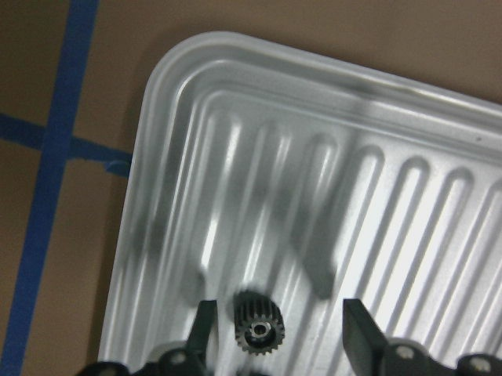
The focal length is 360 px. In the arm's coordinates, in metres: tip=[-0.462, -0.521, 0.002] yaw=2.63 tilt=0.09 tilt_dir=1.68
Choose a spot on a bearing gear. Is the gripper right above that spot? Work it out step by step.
Bearing gear: pixel (252, 330)
Where the gripper would land: (279, 319)
Error right in the image ~ -0.012 m
Error up in the image ~ -0.002 m
Image right, in the arm's axes = (cos(yaw), sin(yaw)) = (cos(2.63), sin(2.63)) = (-0.872, 0.490)
Image up, in the arm's axes = (-sin(yaw), cos(yaw)) = (-0.490, -0.872)
Move = error right * image right + error up * image up = -0.012 * (-0.872, 0.490) + (-0.002) * (-0.490, -0.872) = (0.011, -0.004) m
Target = tip + move = (-0.462, -0.521) + (0.011, -0.004) = (-0.451, -0.525) m
Distance to move = sqrt(0.011**2 + (-0.004)**2) = 0.012 m
Lined up (within 0.02 m)? 0.012 < 0.02, so yes
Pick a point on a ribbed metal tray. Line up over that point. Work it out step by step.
Ribbed metal tray: pixel (393, 204)
Where the gripper would land: (279, 319)
Error right in the image ~ 0.049 m
Error up in the image ~ 0.050 m
Image right, in the arm's axes = (cos(yaw), sin(yaw)) = (cos(2.63), sin(2.63)) = (-0.872, 0.490)
Image up, in the arm's axes = (-sin(yaw), cos(yaw)) = (-0.490, -0.872)
Move = error right * image right + error up * image up = 0.049 * (-0.872, 0.490) + 0.050 * (-0.490, -0.872) = (-0.067, -0.020) m
Target = tip + move = (-0.462, -0.521) + (-0.067, -0.020) = (-0.529, -0.541) m
Distance to move = sqrt((-0.067)**2 + (-0.020)**2) = 0.070 m
Lined up before the move (within 0.02 m)? 0.070 >= 0.02, so no
